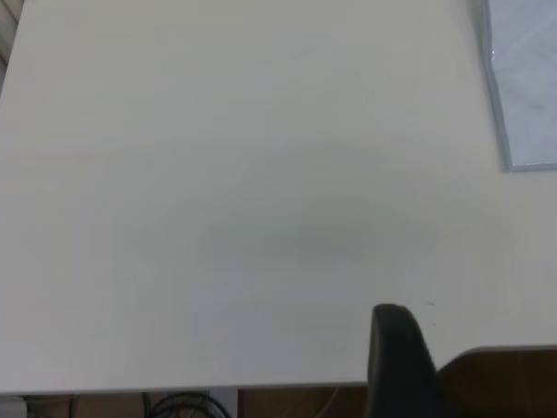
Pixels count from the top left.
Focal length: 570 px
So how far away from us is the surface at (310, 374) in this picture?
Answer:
Roughly 45.1 centimeters
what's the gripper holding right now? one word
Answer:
nothing
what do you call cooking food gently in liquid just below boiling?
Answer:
simmering
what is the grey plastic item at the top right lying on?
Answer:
It is lying on the white tabletop.
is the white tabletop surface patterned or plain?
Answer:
mostly plain
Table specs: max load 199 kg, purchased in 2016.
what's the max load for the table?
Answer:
The table's max load is 199 kg.
